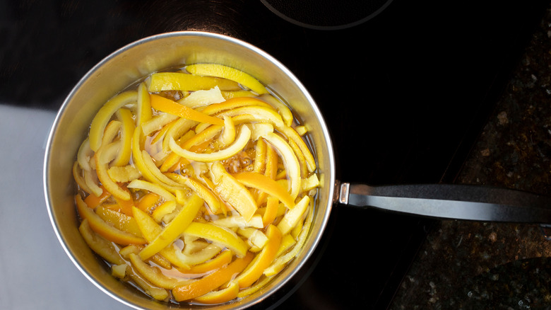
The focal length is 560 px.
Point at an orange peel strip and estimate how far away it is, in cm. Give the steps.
Position in the image: (188, 82)
Edge pixels: (149, 81), (238, 84)
Apparent size = √((238 − 149)² + (84 − 81)²) = 89 px
Actual size ≈ 6.5 cm
Distance = focal length × actual size / apparent size = 560 × 6.5 / 89 = 40.9 cm
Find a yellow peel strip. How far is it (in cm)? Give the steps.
Position in the image: (215, 154)
Edge pixels: (173, 151), (248, 141)
Apparent size = √((248 − 173)² + (151 − 141)²) = 76 px
Actual size ≈ 5.3 cm
Distance = focal length × actual size / apparent size = 560 × 5.3 / 76 = 39.1 cm
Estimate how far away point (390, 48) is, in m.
0.439
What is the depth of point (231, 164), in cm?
41.5
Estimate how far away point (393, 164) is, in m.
0.435
